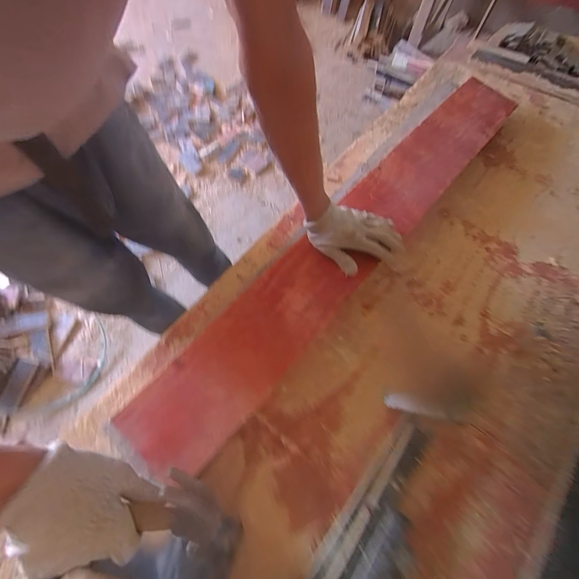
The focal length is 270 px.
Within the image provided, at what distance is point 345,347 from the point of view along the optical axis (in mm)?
523

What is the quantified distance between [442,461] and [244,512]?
327 millimetres

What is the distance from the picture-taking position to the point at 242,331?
18.77 inches

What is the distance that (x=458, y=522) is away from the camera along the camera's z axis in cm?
41.8

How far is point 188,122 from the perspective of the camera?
1621 mm

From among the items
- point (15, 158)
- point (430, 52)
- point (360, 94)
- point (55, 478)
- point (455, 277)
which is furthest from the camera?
point (360, 94)

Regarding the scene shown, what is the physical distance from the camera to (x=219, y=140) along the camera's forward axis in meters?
1.593

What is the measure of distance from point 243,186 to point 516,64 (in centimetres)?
115.0

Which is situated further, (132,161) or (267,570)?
(132,161)

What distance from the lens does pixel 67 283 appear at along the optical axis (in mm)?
506

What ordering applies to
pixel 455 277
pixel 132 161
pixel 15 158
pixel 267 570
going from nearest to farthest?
pixel 15 158, pixel 267 570, pixel 132 161, pixel 455 277

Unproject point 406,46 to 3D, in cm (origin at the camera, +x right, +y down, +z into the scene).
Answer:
(69.3, -144.0, 162.3)

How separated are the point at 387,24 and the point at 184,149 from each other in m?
1.489

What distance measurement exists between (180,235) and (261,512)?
0.549 meters

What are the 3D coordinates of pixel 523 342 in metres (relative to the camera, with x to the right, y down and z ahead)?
(0.459, 0.103, 0.539)

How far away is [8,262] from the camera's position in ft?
1.321

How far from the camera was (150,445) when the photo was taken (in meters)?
0.401

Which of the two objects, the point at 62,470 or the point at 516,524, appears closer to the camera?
the point at 62,470

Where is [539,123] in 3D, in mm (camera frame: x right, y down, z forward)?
(688, -456, 754)

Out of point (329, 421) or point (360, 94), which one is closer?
point (329, 421)

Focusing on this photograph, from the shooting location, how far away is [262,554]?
397 mm

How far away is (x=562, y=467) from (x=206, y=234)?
2.809ft

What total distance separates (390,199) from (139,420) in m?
0.625
